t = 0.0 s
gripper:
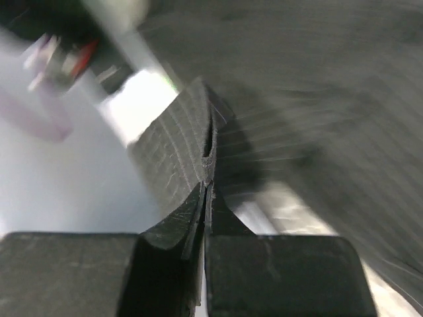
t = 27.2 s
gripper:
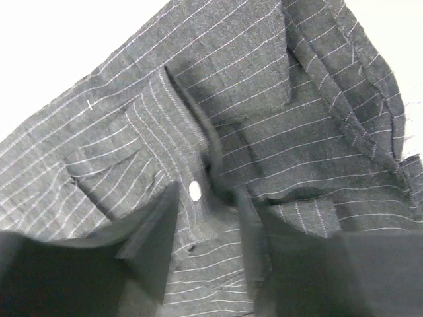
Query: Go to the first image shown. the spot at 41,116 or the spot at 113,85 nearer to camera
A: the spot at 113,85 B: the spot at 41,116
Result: A
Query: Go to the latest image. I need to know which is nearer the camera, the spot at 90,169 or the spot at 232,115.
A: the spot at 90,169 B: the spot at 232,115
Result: B
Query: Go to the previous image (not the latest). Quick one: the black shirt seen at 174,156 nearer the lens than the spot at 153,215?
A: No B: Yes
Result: B
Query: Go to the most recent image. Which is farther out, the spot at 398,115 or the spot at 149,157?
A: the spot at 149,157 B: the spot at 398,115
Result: A
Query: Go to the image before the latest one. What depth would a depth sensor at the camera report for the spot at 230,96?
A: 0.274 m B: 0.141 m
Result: A
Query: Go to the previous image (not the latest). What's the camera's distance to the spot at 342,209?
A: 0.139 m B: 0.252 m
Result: B
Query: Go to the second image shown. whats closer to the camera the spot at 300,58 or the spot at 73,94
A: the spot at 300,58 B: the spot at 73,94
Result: A
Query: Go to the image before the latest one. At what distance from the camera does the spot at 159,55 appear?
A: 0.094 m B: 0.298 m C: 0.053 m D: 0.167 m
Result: B
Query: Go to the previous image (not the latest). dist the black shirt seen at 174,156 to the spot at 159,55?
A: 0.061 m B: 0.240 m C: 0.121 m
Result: C
